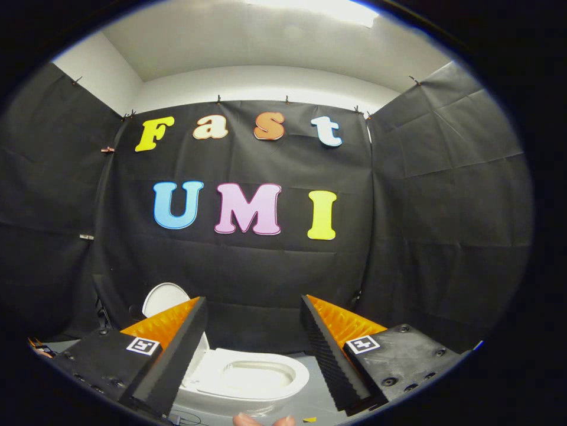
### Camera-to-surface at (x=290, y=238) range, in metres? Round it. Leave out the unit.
1.03

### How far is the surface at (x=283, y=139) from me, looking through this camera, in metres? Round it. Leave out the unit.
1.10

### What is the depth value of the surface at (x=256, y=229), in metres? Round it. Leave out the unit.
1.02

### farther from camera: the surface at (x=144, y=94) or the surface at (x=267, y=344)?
surface at (x=144, y=94)

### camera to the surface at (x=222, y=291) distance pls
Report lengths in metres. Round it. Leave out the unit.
0.96

